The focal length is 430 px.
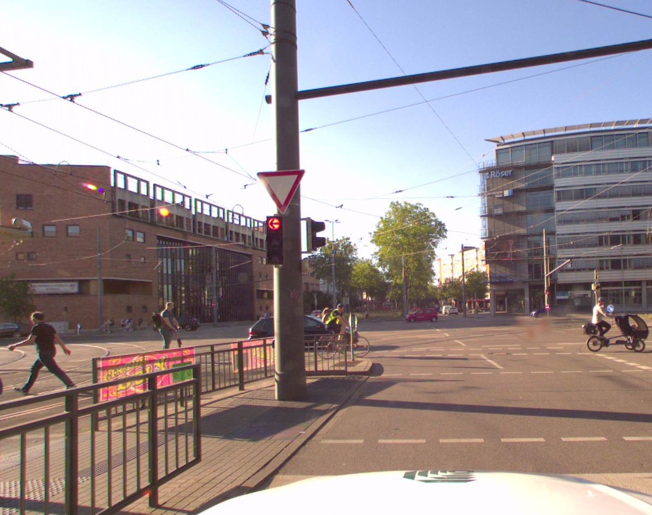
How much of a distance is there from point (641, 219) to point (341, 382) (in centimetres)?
5931

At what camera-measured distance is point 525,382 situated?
773 centimetres

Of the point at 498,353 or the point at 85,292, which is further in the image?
the point at 85,292

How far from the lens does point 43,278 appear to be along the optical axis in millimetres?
62024

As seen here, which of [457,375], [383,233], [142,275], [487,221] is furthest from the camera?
[383,233]

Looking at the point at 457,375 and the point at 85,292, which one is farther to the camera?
the point at 85,292

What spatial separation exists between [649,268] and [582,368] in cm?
5435

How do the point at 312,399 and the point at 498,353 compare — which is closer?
the point at 312,399

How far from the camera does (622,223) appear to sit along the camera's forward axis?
168 feet

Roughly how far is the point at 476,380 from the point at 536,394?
1788 millimetres

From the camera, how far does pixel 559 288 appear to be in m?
55.8

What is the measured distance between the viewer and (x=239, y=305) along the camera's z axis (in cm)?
8069

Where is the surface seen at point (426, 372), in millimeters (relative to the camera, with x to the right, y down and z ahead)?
(2382, 2662, 9815)

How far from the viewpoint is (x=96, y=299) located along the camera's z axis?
61279 mm

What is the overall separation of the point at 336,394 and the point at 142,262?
63.5 metres

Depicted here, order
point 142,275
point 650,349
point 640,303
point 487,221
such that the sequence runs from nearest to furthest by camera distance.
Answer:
point 650,349 → point 640,303 → point 487,221 → point 142,275

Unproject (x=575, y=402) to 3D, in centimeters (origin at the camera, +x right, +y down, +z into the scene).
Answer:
(386, 221, 592)

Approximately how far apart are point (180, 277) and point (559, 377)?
222 ft

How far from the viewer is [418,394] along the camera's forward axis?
7.45m

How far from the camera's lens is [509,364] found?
1048cm

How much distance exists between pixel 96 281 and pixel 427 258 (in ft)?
151

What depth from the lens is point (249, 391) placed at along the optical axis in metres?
8.74

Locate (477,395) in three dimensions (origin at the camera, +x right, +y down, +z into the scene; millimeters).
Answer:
(2608, 2333, 6974)
